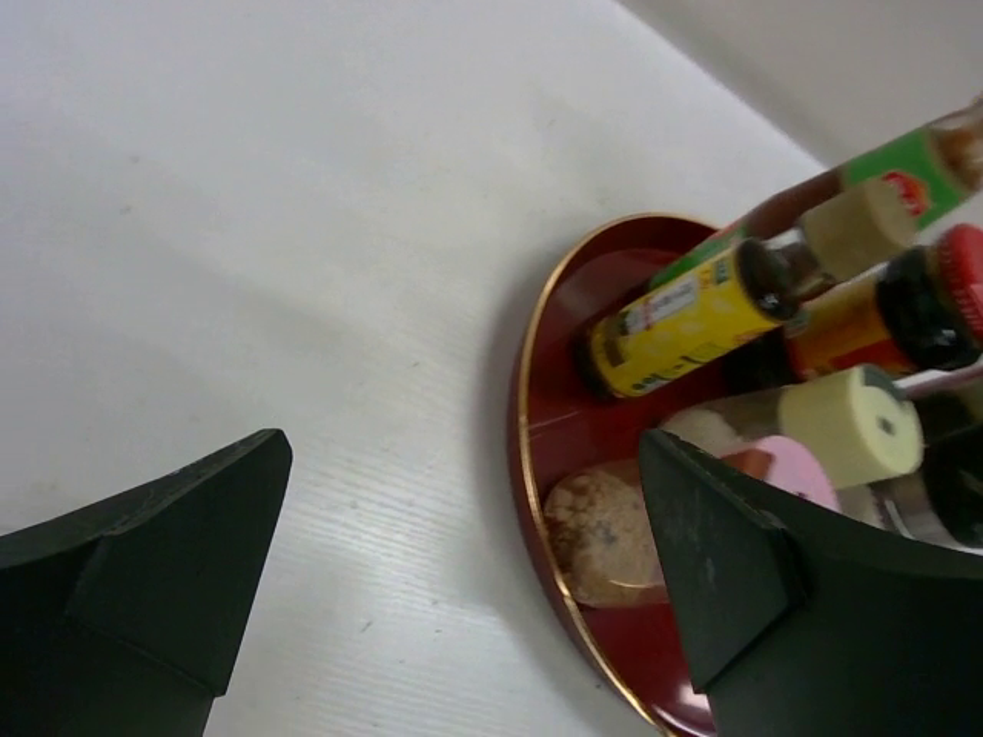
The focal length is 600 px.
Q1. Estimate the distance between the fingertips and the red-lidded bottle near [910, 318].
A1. About 9.9 in.

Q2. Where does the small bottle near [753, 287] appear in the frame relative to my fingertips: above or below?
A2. Above.

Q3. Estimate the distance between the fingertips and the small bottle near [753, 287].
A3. About 5.7 in.

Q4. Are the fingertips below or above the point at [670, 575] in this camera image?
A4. Above.

